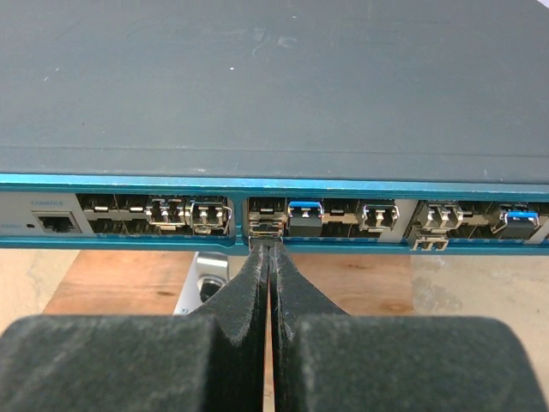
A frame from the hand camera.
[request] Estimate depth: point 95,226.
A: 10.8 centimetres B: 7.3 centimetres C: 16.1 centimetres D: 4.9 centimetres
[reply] C
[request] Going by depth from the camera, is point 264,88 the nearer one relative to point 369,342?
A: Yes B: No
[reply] B
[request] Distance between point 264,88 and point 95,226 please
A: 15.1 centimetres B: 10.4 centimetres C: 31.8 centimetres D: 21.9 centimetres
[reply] B
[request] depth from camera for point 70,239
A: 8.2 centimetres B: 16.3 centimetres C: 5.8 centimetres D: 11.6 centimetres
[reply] B
